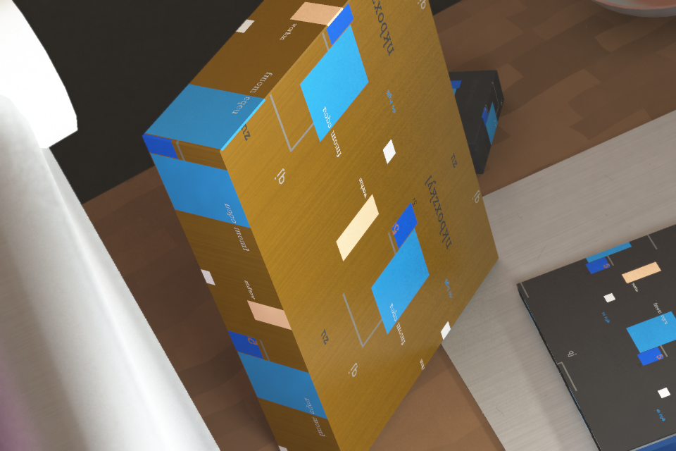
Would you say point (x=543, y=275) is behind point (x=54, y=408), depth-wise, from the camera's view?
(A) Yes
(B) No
(A)
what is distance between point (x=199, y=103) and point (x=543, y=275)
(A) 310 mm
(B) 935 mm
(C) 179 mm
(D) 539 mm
(A)
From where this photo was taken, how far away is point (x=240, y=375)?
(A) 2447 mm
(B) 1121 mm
(B)
